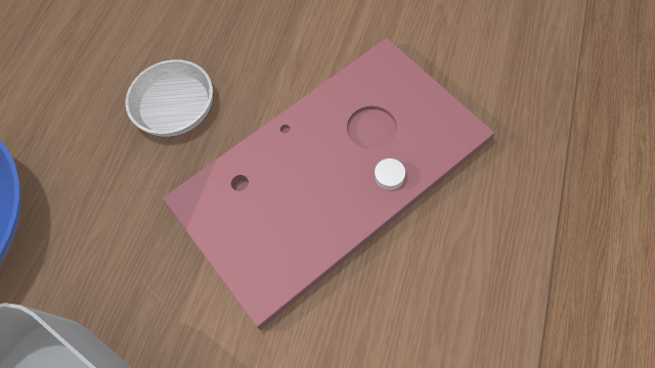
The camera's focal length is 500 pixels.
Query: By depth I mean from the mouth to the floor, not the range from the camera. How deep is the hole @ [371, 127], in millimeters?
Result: 5
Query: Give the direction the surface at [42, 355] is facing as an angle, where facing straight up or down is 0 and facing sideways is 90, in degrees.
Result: 0
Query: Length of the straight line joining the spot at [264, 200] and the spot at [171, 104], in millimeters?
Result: 117
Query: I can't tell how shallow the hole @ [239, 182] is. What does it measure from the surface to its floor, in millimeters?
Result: 10
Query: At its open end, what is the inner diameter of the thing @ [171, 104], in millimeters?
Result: 62
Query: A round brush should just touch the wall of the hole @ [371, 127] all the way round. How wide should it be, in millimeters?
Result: 36
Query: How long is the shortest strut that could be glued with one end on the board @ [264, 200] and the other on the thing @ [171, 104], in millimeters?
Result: 34
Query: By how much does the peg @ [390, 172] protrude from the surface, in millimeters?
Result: 7
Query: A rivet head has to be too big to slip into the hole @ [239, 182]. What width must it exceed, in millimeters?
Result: 12
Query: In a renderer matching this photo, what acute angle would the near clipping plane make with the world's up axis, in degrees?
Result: 66
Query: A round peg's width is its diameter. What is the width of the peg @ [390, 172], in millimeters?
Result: 20
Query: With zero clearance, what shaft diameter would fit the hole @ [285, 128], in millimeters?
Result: 7
